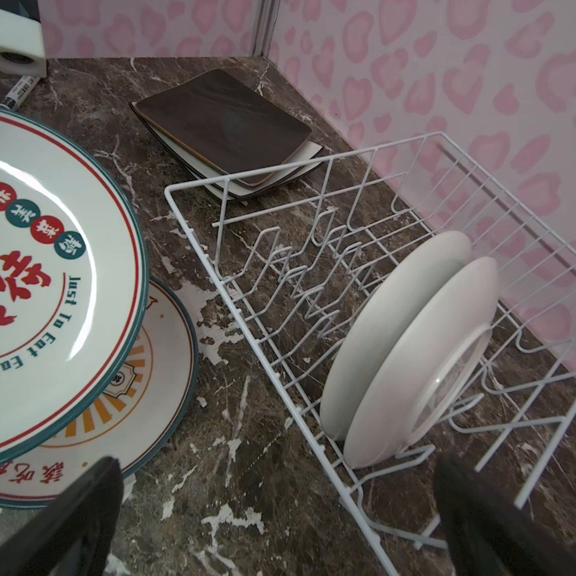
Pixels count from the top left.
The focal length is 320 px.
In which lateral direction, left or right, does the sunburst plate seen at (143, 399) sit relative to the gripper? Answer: left
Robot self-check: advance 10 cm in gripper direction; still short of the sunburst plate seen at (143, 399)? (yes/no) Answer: yes
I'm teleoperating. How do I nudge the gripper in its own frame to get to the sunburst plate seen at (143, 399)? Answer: left by 11.3 cm, down by 11.9 cm, forward by 15.0 cm
